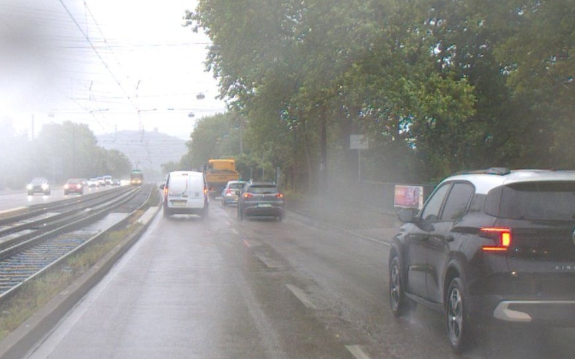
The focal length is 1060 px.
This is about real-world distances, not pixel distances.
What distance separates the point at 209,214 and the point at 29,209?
47.2 feet

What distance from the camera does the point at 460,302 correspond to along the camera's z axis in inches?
346

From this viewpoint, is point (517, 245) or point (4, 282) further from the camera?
point (4, 282)

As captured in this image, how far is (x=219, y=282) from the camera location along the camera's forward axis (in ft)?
51.1

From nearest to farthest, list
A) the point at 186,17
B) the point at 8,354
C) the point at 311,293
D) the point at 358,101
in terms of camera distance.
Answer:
1. the point at 8,354
2. the point at 311,293
3. the point at 186,17
4. the point at 358,101

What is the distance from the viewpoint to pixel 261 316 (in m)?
11.8

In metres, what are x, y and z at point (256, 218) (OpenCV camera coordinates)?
(-1.14, 1.40, 39.26)

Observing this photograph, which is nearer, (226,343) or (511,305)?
(511,305)

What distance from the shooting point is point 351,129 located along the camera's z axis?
6134cm

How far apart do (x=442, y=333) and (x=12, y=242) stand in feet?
59.4

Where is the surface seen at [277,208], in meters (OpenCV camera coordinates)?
(-0.38, 1.02, 39.51)

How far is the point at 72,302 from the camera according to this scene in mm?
12300

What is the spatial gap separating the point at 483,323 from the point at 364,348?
4.39 feet

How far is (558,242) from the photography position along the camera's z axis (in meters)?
8.59

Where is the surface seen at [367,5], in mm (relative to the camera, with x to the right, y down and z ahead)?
(3811, -7968, 51053)

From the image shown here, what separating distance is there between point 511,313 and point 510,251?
47 centimetres

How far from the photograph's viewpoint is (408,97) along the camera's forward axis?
52.6 metres

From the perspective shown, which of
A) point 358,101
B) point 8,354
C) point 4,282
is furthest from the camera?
point 358,101

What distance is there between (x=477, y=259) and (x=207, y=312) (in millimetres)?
4220

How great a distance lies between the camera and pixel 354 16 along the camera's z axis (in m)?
51.2

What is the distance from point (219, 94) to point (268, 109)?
9.26m

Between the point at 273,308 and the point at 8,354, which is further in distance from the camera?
the point at 273,308

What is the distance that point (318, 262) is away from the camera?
1953 centimetres
